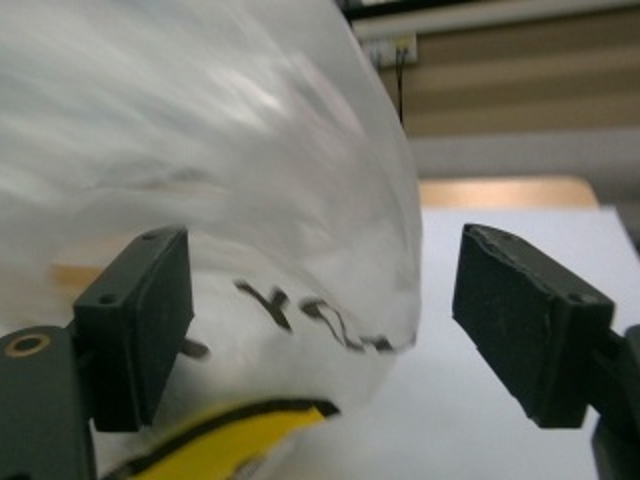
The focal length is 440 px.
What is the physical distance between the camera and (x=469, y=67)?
1.35 meters

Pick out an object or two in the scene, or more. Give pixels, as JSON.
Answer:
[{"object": "yellow packet", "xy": [227, 441]}]

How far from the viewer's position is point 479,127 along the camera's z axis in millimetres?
1438

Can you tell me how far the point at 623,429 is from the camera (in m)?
0.07

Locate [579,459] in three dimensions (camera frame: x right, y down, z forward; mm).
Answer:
(116, 98, 198)

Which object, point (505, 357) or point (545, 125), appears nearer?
point (505, 357)

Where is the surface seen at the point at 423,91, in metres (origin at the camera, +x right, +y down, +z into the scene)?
(0.332, -0.482, 1.421)

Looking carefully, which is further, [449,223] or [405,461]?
[449,223]

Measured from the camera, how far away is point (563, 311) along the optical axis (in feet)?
0.23

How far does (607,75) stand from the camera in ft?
4.17

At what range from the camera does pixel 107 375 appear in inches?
2.68

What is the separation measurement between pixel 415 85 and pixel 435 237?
1.18 metres

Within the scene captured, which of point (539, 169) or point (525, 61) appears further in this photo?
point (539, 169)

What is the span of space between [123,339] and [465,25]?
1.47m

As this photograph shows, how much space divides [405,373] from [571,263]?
0.15 metres

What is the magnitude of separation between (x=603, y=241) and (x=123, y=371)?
35.6 centimetres

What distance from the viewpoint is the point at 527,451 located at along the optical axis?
205 millimetres

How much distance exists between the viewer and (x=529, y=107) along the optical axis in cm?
137.2
